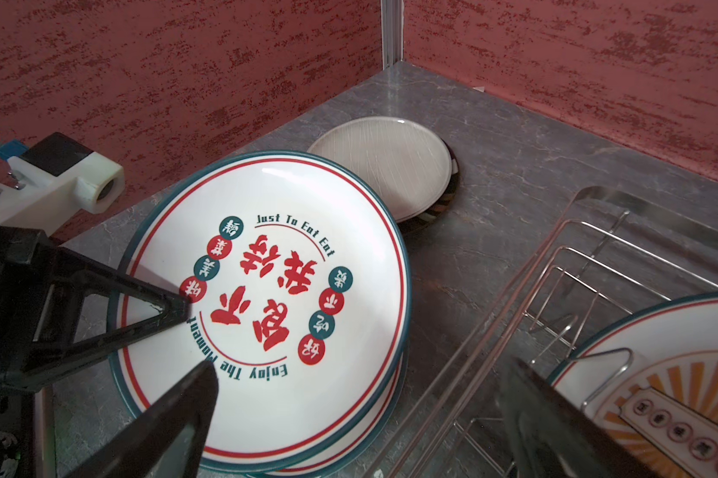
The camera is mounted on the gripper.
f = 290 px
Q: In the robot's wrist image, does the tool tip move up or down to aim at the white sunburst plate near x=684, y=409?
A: down
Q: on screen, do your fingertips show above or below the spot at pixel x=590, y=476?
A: above
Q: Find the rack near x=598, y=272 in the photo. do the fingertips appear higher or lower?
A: lower
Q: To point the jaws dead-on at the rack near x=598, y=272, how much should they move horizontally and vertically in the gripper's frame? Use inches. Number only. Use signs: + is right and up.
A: (10.1, -3.9)
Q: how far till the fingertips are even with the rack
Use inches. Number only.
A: 7.0
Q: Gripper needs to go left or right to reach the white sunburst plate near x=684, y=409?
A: right
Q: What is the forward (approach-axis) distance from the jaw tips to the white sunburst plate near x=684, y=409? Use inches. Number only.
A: 1.2
